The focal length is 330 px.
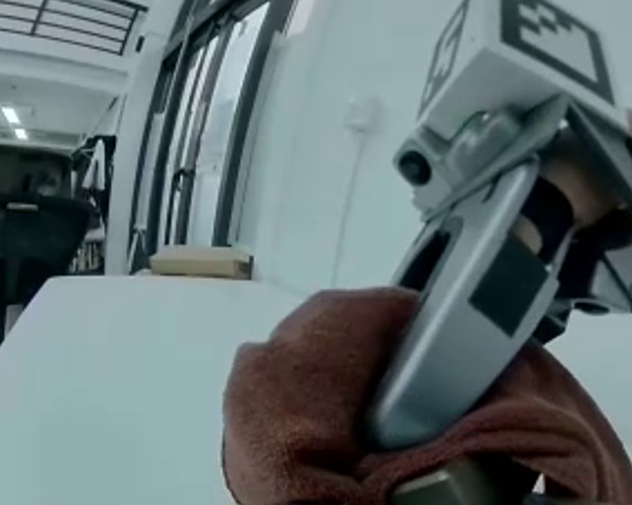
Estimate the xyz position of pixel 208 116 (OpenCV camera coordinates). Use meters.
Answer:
(-0.817, -1.004, 2.615)

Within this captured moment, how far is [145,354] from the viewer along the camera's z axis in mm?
416

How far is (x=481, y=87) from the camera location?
4.23 inches

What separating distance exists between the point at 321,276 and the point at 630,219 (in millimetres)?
840

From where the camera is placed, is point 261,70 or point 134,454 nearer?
point 134,454

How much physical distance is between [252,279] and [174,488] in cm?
97.8

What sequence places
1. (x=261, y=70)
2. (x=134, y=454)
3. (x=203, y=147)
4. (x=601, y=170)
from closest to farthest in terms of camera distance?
(x=601, y=170) → (x=134, y=454) → (x=261, y=70) → (x=203, y=147)

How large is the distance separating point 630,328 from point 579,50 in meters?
0.449

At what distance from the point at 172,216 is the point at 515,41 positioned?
9.964 ft

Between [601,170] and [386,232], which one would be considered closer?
[601,170]

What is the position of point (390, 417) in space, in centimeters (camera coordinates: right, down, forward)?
(2.0, 4.7, 8.8)

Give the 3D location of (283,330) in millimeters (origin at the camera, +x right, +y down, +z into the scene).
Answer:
(-11, 24, 106)

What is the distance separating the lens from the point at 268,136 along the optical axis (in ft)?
6.296

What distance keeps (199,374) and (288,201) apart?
2.441 feet

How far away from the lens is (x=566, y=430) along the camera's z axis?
64mm

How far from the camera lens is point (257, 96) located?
2.064m

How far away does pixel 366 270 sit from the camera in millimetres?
800

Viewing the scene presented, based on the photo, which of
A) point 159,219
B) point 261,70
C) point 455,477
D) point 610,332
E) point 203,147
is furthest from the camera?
point 159,219

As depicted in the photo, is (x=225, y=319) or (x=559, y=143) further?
(x=225, y=319)

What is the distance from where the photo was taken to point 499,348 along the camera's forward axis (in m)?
0.085

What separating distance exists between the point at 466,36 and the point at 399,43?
33.94 inches

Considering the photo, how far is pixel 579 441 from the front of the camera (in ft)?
0.204

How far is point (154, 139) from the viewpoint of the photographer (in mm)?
3830
